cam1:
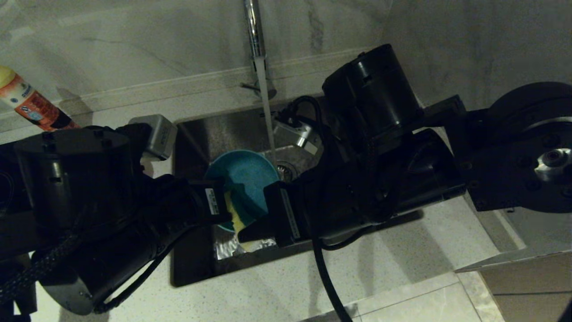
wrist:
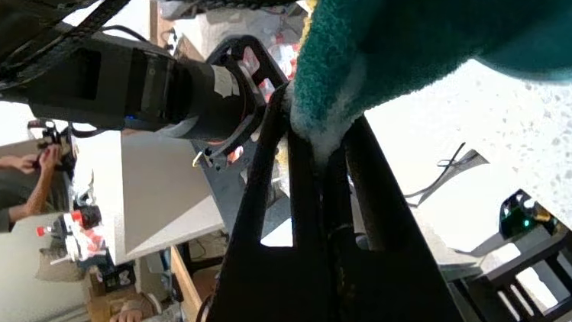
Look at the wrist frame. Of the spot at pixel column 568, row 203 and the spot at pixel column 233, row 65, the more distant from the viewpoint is the spot at pixel column 233, row 65.
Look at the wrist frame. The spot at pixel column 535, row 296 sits 89.7 centimeters from the camera.
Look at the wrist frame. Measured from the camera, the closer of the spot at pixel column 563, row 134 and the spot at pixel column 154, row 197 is the spot at pixel column 563, row 134.
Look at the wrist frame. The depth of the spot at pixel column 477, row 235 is 109.7 centimeters.
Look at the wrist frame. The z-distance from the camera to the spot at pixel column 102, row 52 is 37.5 centimeters.
